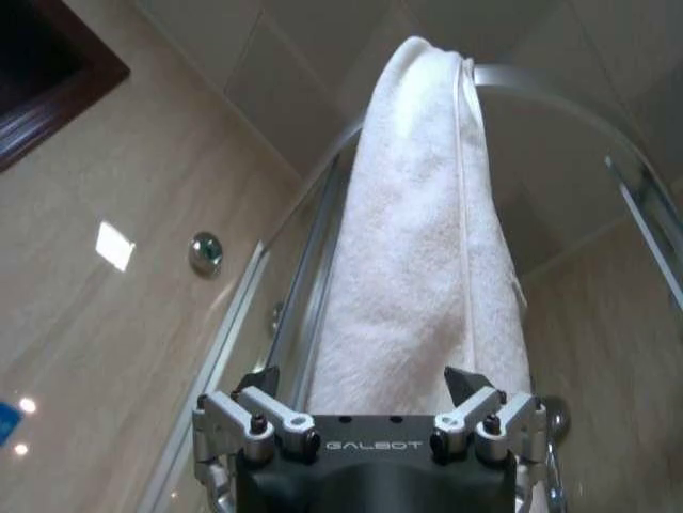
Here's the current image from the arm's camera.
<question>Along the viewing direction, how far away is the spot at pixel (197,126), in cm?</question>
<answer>112.5</answer>
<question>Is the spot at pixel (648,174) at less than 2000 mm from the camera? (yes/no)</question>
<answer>Yes</answer>
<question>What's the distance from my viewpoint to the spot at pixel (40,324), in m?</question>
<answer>0.690</answer>
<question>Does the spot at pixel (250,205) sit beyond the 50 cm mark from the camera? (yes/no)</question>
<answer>Yes</answer>
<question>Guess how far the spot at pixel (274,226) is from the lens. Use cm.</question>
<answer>103.4</answer>
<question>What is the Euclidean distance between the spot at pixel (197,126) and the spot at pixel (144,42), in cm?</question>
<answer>26.1</answer>
